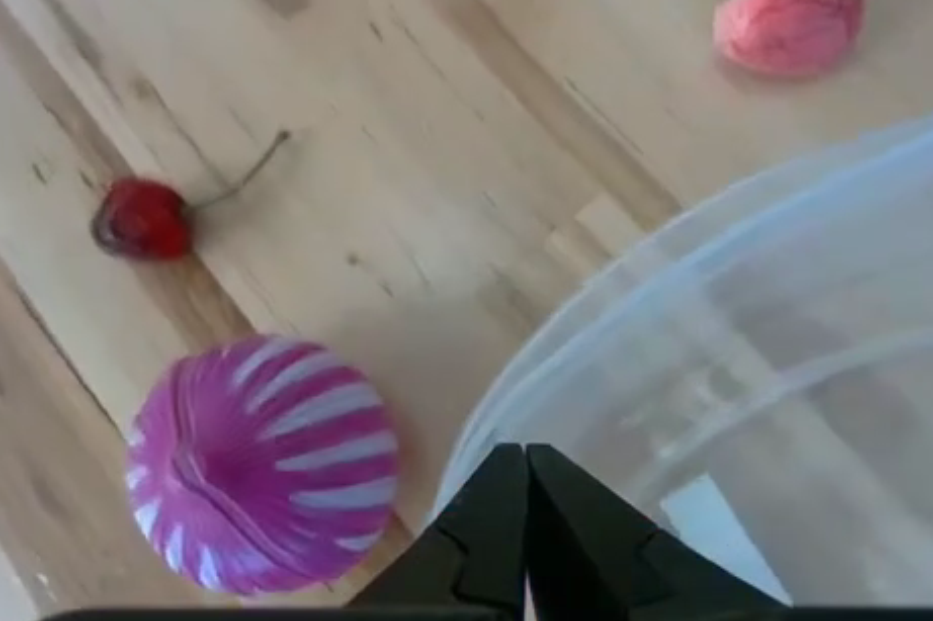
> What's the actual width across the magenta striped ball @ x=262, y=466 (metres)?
about 0.052 metres
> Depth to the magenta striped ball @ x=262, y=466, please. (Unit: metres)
about 0.120 metres
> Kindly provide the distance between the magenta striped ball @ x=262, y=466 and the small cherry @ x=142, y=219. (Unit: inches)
about 3.1 inches
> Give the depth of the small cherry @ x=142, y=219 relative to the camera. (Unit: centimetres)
about 15.8 centimetres
